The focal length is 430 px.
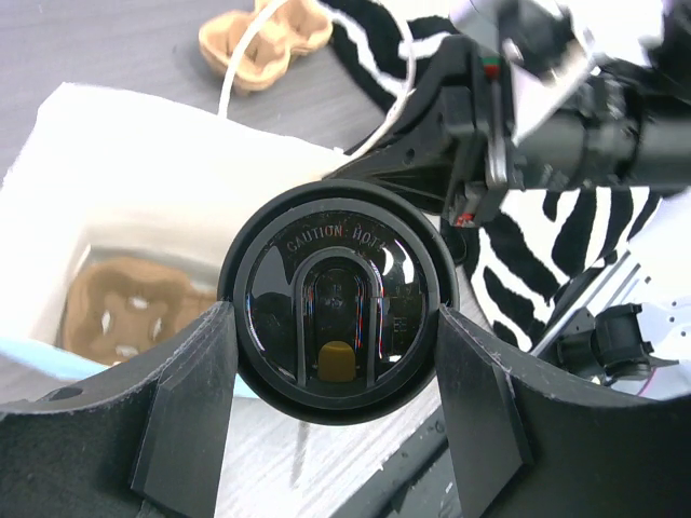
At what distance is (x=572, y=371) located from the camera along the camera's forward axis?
591 millimetres

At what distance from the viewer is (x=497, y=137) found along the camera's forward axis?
0.595 feet

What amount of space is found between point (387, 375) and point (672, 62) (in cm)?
17.1

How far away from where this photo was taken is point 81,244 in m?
0.340

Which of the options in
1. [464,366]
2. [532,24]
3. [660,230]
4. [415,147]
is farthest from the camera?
[660,230]

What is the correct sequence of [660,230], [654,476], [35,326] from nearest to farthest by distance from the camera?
1. [654,476]
2. [35,326]
3. [660,230]

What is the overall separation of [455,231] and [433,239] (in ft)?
1.555

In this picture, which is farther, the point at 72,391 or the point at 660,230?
the point at 660,230

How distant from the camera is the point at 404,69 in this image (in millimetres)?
632

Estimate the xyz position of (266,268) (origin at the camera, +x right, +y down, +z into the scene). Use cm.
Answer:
(-2.6, 0.2, 13.8)

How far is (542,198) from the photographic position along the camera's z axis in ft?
1.830

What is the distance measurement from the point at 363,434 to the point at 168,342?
407 mm

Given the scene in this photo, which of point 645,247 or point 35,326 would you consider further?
point 645,247

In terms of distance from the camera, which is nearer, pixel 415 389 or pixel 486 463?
pixel 486 463

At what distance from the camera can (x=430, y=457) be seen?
0.491 metres

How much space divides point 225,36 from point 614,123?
51.5cm

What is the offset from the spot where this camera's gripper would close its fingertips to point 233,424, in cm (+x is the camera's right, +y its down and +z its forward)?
(-10.9, 14.4, 27.0)

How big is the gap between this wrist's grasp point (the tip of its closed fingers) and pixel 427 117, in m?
0.110

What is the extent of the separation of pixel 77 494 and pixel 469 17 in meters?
0.160

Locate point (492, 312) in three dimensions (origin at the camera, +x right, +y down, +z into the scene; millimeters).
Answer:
(206, 72, 596)

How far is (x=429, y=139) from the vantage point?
200 mm

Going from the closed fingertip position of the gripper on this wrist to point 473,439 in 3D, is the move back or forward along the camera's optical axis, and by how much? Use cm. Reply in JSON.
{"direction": "back", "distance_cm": 5.0}

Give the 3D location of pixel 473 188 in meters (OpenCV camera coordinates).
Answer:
(0.064, -0.037, 0.213)

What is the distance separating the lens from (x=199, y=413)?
0.099 m

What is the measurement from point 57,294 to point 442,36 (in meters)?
0.559

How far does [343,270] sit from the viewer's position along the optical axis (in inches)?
5.40

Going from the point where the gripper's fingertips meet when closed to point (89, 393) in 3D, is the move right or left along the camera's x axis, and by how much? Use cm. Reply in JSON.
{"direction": "left", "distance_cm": 4.0}
